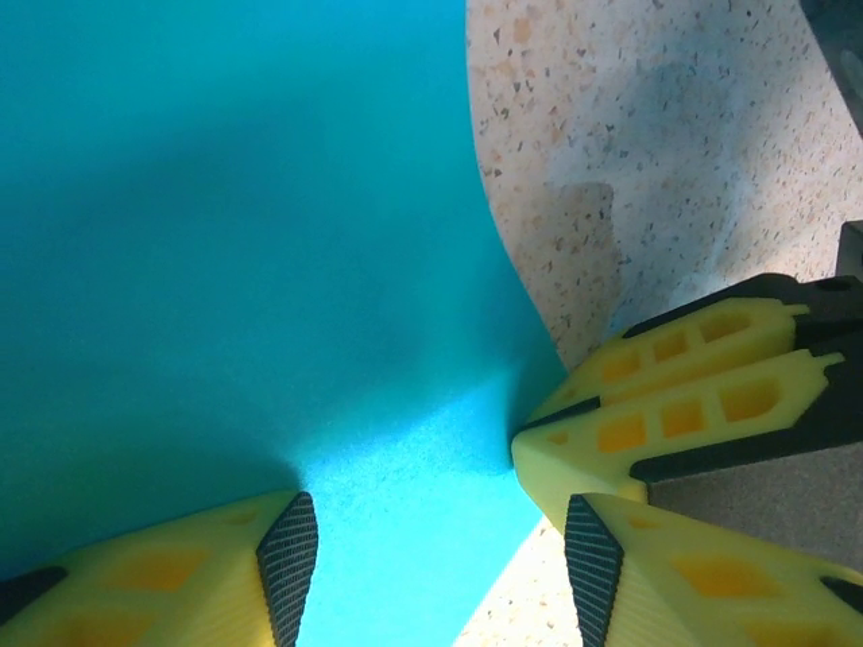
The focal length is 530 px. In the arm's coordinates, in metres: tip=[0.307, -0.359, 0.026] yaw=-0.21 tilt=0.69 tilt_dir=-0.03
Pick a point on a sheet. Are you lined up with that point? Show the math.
Sheet: at (231, 243)
Going straight down, the gripper lands at: (392, 475)
Offset right in the picture ≈ -0.025 m
Offset up in the picture ≈ 0.050 m
Picture right, in the arm's axes = (cos(yaw), sin(yaw)) = (cos(-0.21), sin(-0.21)) = (0.978, -0.208)
Picture up, in the arm's axes = (-sin(yaw), cos(yaw)) = (0.208, 0.978)
Move = offset right × picture right + offset up × picture up = -0.025 × (0.978, -0.208) + 0.050 × (0.208, 0.978) = (-0.014, 0.054) m
Target = tip + move = (0.307, -0.359) + (-0.014, 0.054) = (0.293, -0.305) m
Distance to move = √((-0.014)² + 0.054²) = 0.056 m
Lined up (within 0.02 m)? 0.056 ≥ 0.02, so no
